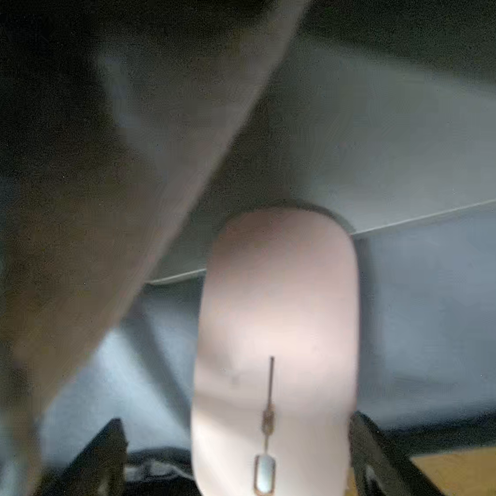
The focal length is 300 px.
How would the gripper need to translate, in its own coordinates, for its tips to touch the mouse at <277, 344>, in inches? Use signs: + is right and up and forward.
(+0.7, +0.7, +0.8)
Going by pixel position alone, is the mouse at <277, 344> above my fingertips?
yes
